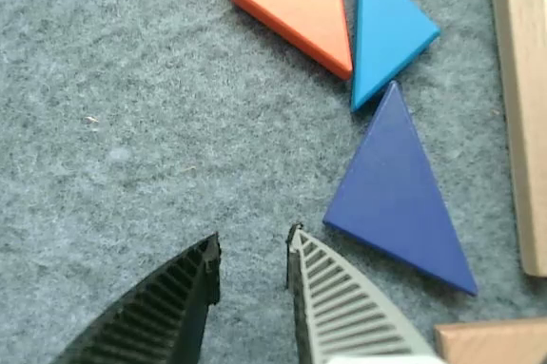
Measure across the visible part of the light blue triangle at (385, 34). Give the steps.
True span: about 2.3 cm
Opposite edges: (356, 33), (437, 36)
Apparent span = sqrt((437 - 356)^2 + (36 - 33)^2) = 81 px
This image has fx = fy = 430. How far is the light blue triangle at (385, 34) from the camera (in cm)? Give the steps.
Depth = focal length * true span / apparent span = 430 * 2.3 / 81 = 12.2 cm
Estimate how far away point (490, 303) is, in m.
0.128
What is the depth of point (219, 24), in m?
0.147
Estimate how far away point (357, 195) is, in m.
0.125
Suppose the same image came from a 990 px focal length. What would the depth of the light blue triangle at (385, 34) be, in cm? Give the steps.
Depth = focal length * true span / apparent span = 990 * 2.3 / 81 = 28.1 cm
